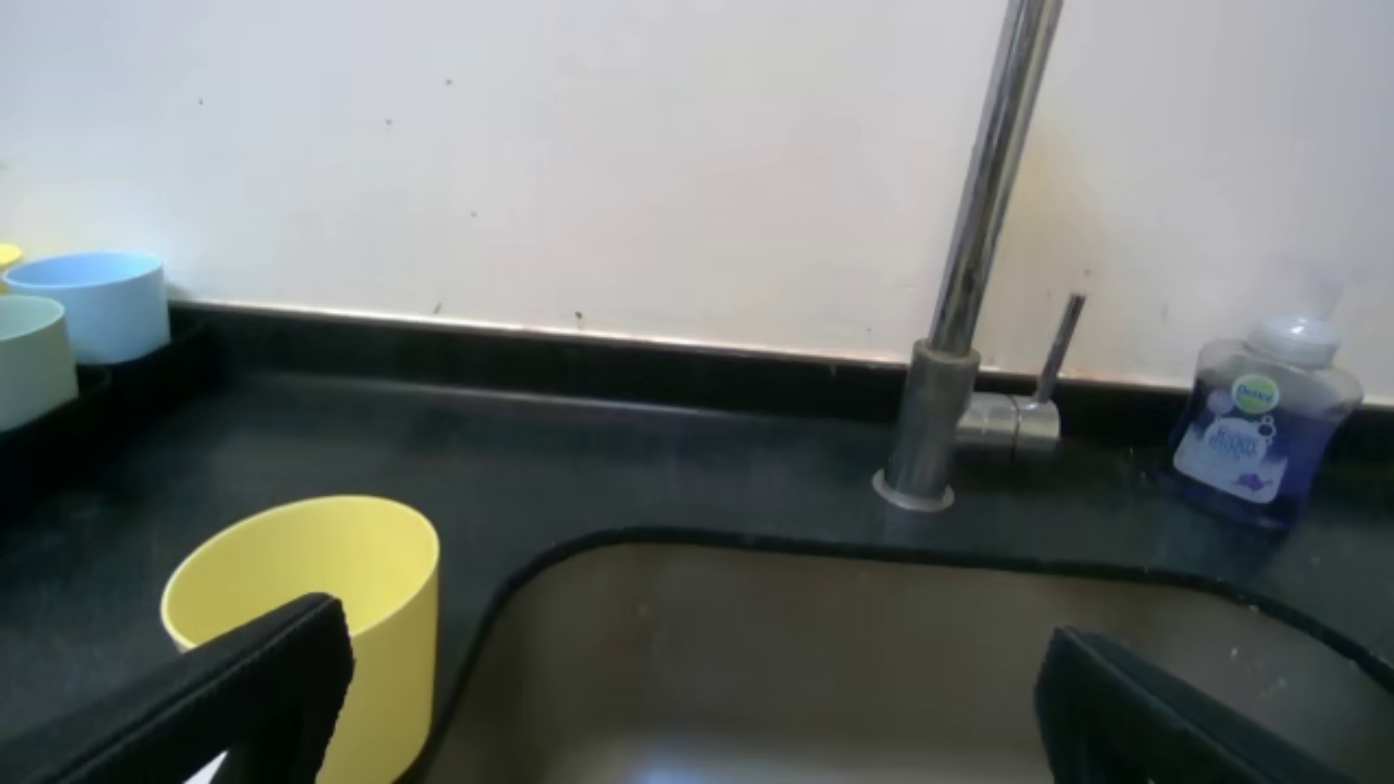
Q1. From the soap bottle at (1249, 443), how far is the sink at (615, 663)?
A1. 382 mm

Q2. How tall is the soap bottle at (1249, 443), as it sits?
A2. 114 mm

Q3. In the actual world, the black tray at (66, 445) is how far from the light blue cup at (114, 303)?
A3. 94 mm

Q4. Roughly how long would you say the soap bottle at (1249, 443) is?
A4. 123 mm

